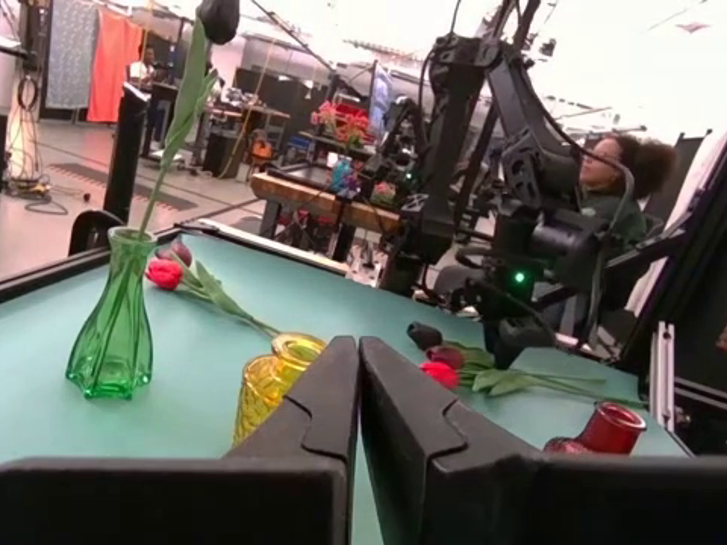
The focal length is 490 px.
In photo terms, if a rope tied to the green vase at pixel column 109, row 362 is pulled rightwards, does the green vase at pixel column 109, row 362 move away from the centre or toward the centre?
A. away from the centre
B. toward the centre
B
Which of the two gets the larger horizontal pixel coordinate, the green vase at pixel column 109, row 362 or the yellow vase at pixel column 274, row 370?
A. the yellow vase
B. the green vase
A
